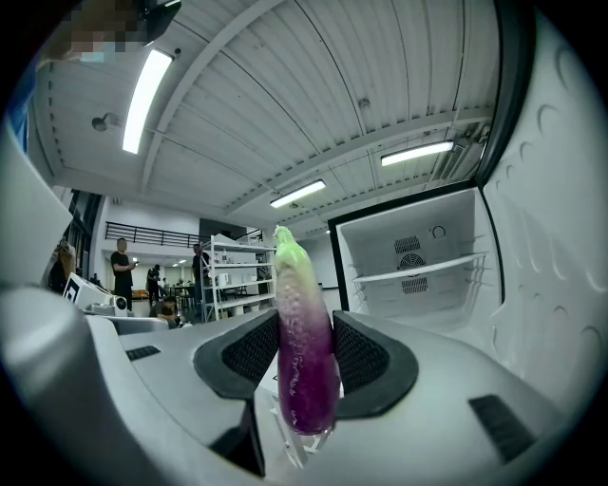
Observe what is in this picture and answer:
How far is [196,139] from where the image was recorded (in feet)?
4.459

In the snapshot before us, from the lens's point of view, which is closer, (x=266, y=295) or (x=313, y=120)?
(x=313, y=120)

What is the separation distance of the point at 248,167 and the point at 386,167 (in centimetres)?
266.4

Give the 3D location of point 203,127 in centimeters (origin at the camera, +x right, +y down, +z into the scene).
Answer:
(-126.1, -138.8, 124.9)

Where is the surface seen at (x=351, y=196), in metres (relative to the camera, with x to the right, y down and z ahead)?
(1.186, -1.202, 3.708)

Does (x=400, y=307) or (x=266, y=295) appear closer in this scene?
(x=400, y=307)

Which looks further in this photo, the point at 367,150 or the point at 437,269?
the point at 367,150

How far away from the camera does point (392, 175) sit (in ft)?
9.285

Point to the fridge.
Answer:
(446,228)

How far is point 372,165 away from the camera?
2.488m

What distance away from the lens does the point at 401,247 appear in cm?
46.0

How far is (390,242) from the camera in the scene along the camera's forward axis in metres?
0.480

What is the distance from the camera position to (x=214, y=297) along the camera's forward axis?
7.152 ft

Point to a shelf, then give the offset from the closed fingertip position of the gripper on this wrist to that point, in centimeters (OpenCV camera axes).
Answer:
[423,268], offset (30.9, 1.7, 20.5)

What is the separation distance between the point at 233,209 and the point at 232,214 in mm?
387

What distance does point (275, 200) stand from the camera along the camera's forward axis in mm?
2715

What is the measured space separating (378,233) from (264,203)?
325.1 cm

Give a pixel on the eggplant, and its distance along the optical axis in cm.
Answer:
(301, 284), 9.3 cm

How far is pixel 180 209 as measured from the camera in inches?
97.31

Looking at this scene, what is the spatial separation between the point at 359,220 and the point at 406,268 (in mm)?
264
